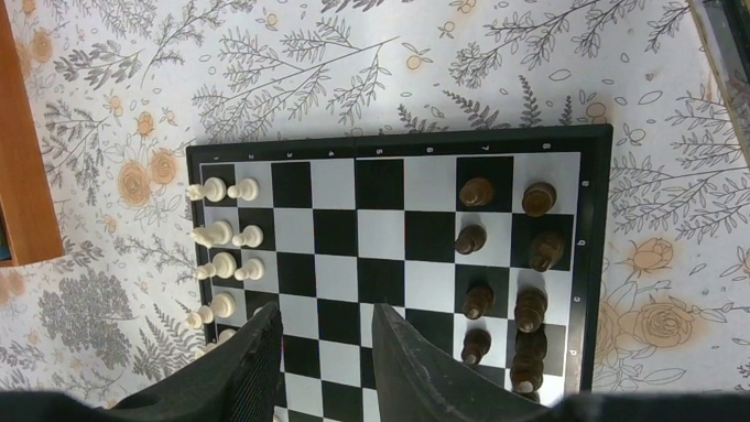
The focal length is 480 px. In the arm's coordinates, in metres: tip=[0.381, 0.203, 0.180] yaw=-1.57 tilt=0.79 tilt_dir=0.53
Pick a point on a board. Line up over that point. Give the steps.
Board: at (356, 211)
Spot straight below the gripper: (449, 236)
Gap right in the picture ≈ -0.061 m
Gap up in the picture ≈ 0.012 m
Picture right, in the arm's axes = (cos(yaw), sin(yaw)) = (cos(-1.57), sin(-1.57)) = (0.001, -1.000)
Picture up, in the arm's axes = (-sin(yaw), cos(yaw)) = (1.000, 0.001)
Move = gap right · picture right + gap up · picture up = -0.061 · (0.001, -1.000) + 0.012 · (1.000, 0.001) = (0.012, 0.061) m
New position = tip + move = (0.381, 0.203) + (0.012, 0.061) = (0.393, 0.264) m
Length of the move = √(0.012² + 0.061²) = 0.062 m
Lined up to begin with (within 0.02 m)? 0.062 ≥ 0.02, so no
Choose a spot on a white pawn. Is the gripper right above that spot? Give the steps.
White pawn: at (249, 238)
Spot straight below the gripper: (449, 236)
Gap right in the picture ≈ -0.140 m
Gap up in the picture ≈ -0.010 m
Picture right, in the arm's axes = (cos(yaw), sin(yaw)) = (cos(-1.57), sin(-1.57)) = (0.001, -1.000)
Picture up, in the arm's axes = (-sin(yaw), cos(yaw)) = (1.000, 0.001)
Move = gap right · picture right + gap up · picture up = -0.140 · (0.001, -1.000) + (-0.010) · (1.000, 0.001) = (-0.010, 0.140) m
New position = tip + move = (0.381, 0.203) + (-0.010, 0.140) = (0.371, 0.343) m
Length of the move = √((-0.010)² + 0.140²) = 0.140 m
Lined up (within 0.02 m)? 0.140 ≥ 0.02, so no
